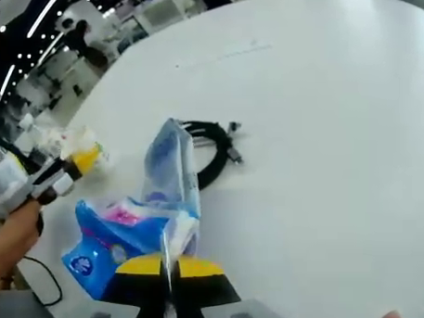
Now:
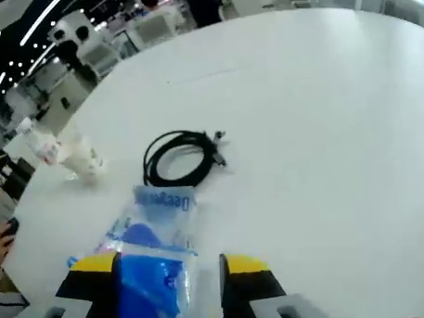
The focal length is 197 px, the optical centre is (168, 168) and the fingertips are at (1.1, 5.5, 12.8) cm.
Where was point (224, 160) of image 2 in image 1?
[240, 157]
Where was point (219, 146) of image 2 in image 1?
[233, 139]
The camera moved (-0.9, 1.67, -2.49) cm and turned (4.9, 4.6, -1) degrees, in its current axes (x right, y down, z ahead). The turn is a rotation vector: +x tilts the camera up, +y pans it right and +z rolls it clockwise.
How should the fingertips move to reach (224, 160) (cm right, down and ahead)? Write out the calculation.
Match in image 1: (240, 157)
Lens distortion: small
Corrected for the turn = (240, 157) rotated by (-4.9, -4.6, 1) degrees = (223, 175)
Parallax in y = 175 − 160 = 15 px
Pixels from centre = 175 − 168 = 7 px
Depth = (focal length × move down − pixels from centre × move ahead) ÷ parallax = (197 × 1.67 − 7 × (-2.49)) ÷ 15 = (328.99 − (-17.43)) ÷ 15 = 346.42 ÷ 15 = 23.1 cm
Right of the camera ≈ 6.8 cm
Down from the camera ≈ -0.9 cm
From the fingertips = (right, down, depth) − fingertips = (6.8, -0.9, 23.1) − (1.1, 5.5, 12.8) = (5.7, -6.4, 10.3) cm
Between the fingers? no
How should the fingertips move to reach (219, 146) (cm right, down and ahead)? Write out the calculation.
Match in image 1: (233, 139)
Lens distortion: small
Corrected for the turn = (233, 139) rotated by (-4.9, -4.6, 1) degrees = (216, 157)
Parallax in y = 157 − 146 = 11 px
Pixels from centre = 157 − 168 = -11 px
Depth = (focal length × move down − pixels from centre × move ahead) ÷ parallax = (197 × 1.67 − (-11) × (-2.49)) ÷ 11 = (328.99 − 27.39) ÷ 11 = 301.6 ÷ 11 = 27.4 cm
Right of the camera ≈ 7.3 cm
Down from the camera ≈ -3.2 cm
From the fingertips = (right, down, depth) − fingertips = (7.3, -3.2, 27.4) − (1.1, 5.5, 12.8) = (6.2, -8.7, 14.6) cm
Between the fingers? no
